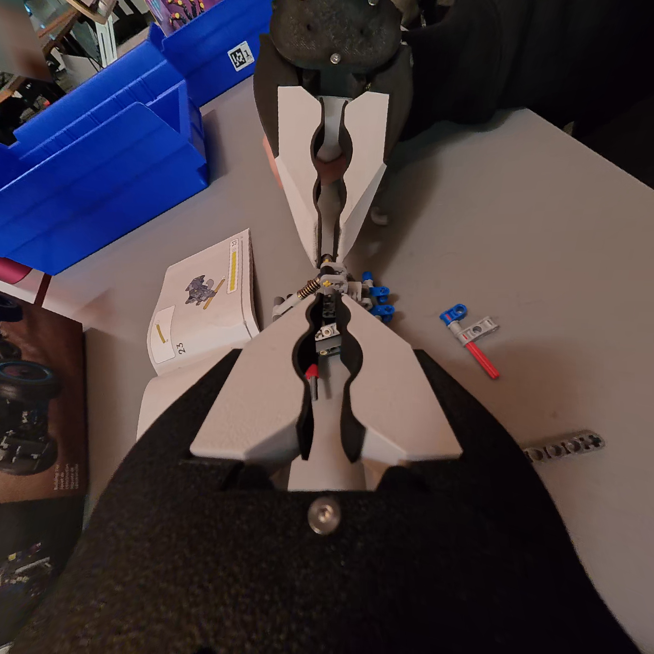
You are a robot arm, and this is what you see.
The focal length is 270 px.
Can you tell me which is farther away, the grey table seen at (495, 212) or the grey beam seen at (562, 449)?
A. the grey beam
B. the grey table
B
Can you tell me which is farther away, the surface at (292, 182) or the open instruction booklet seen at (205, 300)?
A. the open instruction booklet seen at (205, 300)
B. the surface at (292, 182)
A
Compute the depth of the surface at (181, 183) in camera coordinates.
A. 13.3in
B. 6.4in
A
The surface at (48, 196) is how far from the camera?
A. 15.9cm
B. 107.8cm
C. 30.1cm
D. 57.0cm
C
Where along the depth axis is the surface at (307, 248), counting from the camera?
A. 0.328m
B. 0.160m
B
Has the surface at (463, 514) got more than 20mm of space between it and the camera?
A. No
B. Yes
B
